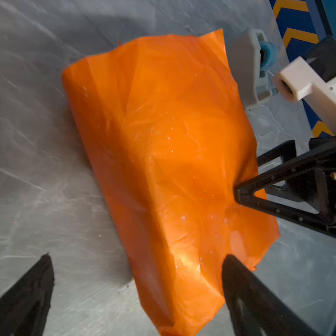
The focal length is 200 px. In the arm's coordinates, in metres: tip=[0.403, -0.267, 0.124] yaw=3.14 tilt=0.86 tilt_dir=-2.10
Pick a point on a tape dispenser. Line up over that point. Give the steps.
Tape dispenser: pixel (245, 68)
Going straight down, the gripper lands at: (76, 239)
Error right in the image ≈ 0.253 m
Error up in the image ≈ 0.236 m
Image right, in the arm's axes = (cos(yaw), sin(yaw)) = (cos(3.14), sin(3.14)) = (-1.000, 0.002)
Image up, in the arm's axes = (-sin(yaw), cos(yaw)) = (-0.002, -1.000)
Move = error right × image right + error up × image up = 0.253 × (-1.000, 0.002) + 0.236 × (-0.002, -1.000) = (-0.253, -0.235) m
New position = tip + move = (0.403, -0.267) + (-0.253, -0.235) = (0.150, -0.502) m
Length of the move = √((-0.253)² + (-0.235)²) = 0.345 m
Already lined up (within 0.02 m)? 0.345 ≥ 0.02, so no
